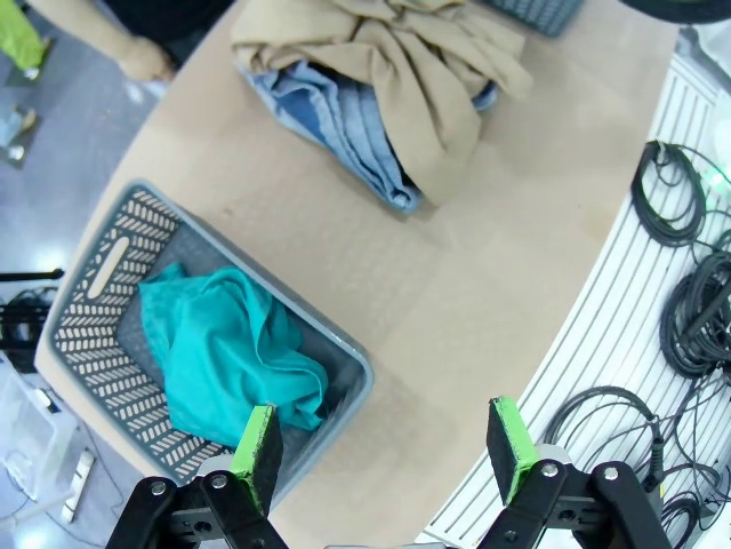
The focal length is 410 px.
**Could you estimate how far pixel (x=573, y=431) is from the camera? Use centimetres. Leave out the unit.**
56.3

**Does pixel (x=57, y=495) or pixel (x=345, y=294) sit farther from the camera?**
pixel (x=57, y=495)

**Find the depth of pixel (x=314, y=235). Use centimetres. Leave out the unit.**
46.8

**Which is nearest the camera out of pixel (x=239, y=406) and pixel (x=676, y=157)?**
pixel (x=239, y=406)

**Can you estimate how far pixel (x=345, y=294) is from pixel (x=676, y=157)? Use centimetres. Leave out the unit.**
62.7

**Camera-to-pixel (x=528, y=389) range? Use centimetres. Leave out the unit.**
57.5

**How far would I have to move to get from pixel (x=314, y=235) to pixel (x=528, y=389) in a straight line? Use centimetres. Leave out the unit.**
38.8

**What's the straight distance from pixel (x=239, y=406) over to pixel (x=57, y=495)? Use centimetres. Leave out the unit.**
195.3

